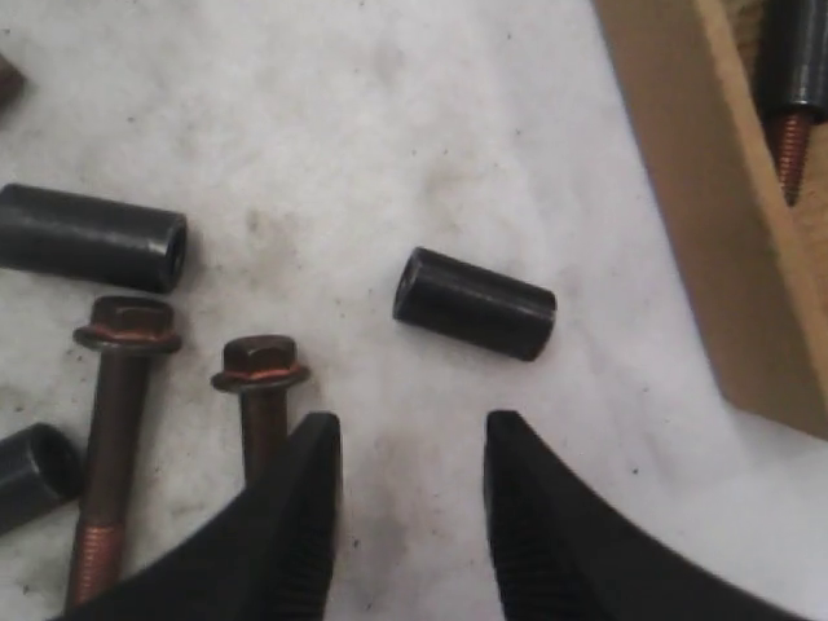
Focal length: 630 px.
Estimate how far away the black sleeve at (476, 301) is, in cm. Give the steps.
Real size ≈ 1.7 cm
Edge pixels: (464, 341), (487, 269)
Size in pixels = √((487 − 464)² + (341 − 269)²) = 76 px
Distance = focal length × real size / size in pixels = 630 × 1.7 / 76 = 14.1 cm
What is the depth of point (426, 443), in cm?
15.1
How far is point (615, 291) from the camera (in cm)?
15.8
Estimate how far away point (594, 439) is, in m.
0.157
